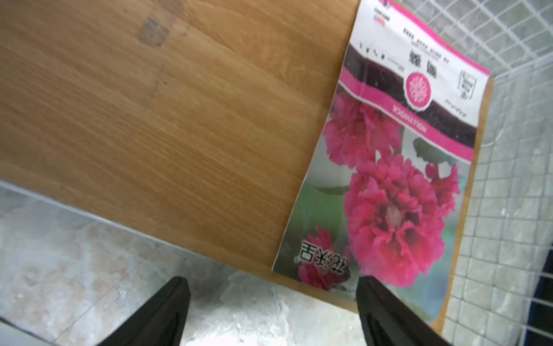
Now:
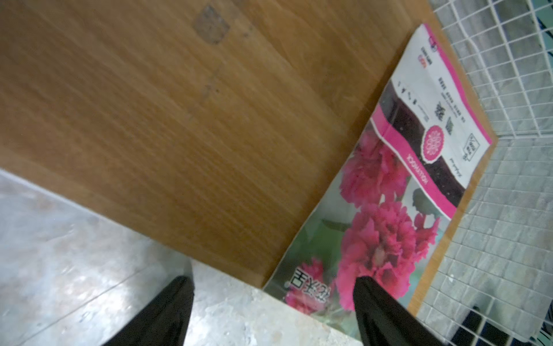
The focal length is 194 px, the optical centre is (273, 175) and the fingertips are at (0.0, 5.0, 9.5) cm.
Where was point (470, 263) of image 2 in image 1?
[524, 193]
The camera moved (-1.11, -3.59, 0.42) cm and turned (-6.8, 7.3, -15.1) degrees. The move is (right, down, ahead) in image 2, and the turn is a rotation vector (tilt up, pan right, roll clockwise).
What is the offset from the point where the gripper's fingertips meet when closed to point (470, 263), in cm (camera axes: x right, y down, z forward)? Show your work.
Same point in image 1: (524, 193)
Lens distortion: small, but non-square pixels can throw off triangulation
Depth ≈ 21.4 cm
Right of the camera ≈ 21.9 cm
Down from the camera ≈ 9.0 cm
From the fingertips = (right, down, depth) - fingertips = (21.9, 9.0, 21.4) - (0.0, 5.0, 9.5) = (21.9, 4.0, 11.9) cm
Would the fingertips close on that exact spot? no
